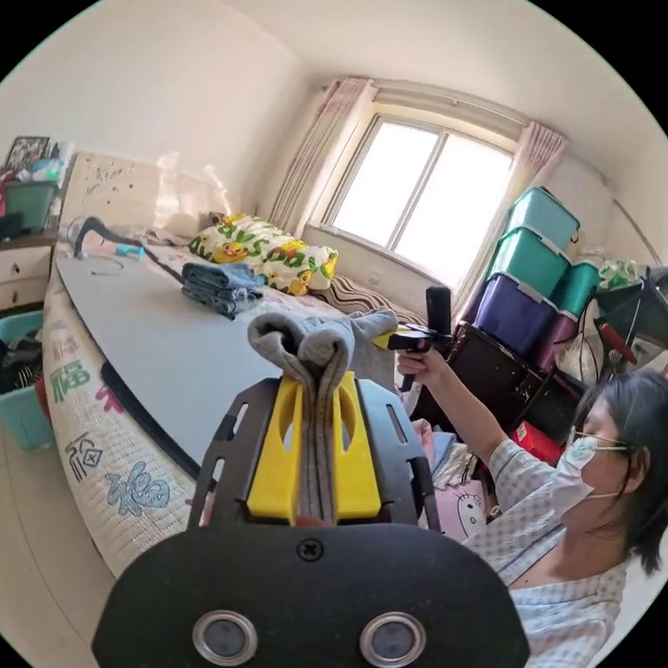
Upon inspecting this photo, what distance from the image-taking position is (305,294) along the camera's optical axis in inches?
80.35

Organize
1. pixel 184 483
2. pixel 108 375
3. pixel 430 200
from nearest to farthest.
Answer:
1. pixel 184 483
2. pixel 108 375
3. pixel 430 200

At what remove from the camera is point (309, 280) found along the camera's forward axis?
5.771 ft

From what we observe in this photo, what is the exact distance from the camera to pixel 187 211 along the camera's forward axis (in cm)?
206.7

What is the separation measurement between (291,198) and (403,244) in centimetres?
136.1

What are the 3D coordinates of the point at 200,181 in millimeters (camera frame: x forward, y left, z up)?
(2057, 1407, 1733)

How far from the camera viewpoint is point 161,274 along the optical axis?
1.048 meters

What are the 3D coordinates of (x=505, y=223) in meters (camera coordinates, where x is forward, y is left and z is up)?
(1.580, -1.438, 0.957)

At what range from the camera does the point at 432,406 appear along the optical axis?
1.407 metres

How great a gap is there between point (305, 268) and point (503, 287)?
1378mm

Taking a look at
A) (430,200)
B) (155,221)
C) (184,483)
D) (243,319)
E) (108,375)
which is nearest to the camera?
(184,483)

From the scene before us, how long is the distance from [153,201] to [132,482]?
255.7cm

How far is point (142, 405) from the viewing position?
34.5cm

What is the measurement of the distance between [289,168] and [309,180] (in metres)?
0.386

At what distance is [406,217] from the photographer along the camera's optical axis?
2342mm

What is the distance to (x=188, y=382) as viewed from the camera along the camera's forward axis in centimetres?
45.9

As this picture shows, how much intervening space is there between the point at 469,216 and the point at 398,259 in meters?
0.924

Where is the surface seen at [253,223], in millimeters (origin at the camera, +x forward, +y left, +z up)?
(1941, 698, 1011)

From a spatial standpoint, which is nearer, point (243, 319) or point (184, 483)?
point (184, 483)

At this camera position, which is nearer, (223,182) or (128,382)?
(128,382)

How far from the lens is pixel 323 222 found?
8.997ft

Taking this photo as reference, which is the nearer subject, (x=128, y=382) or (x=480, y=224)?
(x=128, y=382)

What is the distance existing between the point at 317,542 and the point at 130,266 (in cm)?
149.7
